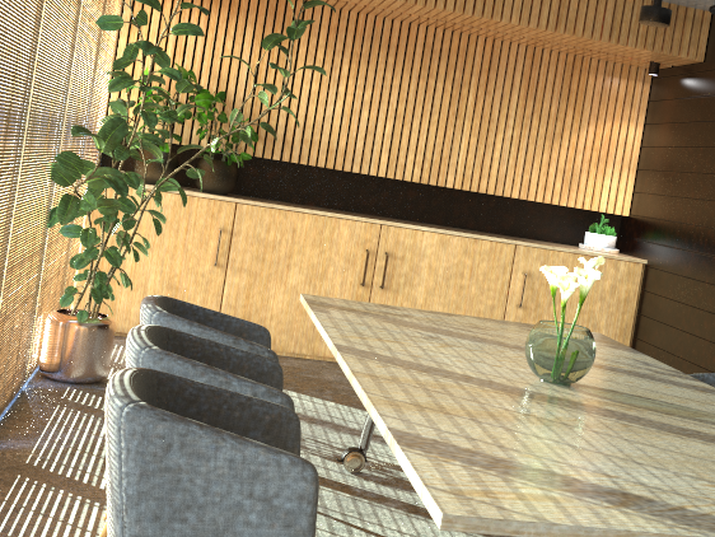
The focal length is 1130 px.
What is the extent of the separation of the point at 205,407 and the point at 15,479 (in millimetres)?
2030

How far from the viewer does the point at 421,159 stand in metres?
10.3

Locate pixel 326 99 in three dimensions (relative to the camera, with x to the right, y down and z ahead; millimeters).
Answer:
(-281, -1546, 10374)

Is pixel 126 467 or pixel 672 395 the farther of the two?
pixel 672 395

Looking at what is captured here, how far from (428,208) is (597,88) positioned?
77.5 inches

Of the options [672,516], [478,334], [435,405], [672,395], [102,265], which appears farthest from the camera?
[102,265]

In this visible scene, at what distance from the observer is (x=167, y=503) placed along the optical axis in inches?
129

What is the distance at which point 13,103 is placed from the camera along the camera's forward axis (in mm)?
5240

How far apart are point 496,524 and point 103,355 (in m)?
5.42

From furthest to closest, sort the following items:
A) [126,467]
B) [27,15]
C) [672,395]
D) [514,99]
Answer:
[514,99]
[27,15]
[672,395]
[126,467]

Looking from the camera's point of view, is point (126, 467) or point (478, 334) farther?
point (478, 334)

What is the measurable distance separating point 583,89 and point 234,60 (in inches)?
127

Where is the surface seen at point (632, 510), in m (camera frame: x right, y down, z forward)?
(0.70, 0.61, 2.82)

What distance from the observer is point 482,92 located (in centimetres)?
1035

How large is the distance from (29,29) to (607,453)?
135 inches

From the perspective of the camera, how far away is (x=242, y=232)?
960 centimetres

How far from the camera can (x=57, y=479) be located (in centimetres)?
555

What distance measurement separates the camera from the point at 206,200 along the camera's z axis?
375 inches

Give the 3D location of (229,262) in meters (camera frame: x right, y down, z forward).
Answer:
(-1.06, -0.05, 9.61)

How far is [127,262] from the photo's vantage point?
951 cm

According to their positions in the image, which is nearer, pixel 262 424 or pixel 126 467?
pixel 126 467

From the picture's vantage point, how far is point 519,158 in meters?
10.5

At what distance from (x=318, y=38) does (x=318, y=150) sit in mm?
1018
